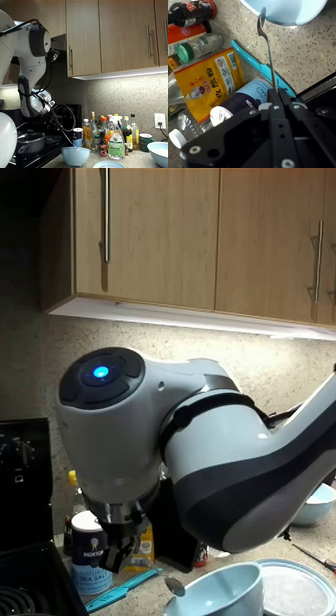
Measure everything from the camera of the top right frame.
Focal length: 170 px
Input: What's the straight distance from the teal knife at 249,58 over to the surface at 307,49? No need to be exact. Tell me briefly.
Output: 0.13 m or so.
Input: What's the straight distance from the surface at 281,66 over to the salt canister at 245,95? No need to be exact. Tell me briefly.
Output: 0.10 m or so.
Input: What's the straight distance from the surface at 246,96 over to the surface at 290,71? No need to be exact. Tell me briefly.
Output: 0.11 m or so.
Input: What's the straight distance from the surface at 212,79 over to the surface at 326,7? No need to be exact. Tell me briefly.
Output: 0.26 m or so.
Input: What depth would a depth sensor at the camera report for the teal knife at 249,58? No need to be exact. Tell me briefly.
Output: Around 0.40 m.
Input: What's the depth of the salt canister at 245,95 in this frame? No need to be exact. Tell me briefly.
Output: Depth: 0.36 m.
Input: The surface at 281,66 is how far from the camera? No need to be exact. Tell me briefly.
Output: 0.37 m or so.
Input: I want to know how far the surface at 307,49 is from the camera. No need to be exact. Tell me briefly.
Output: Close to 0.32 m.
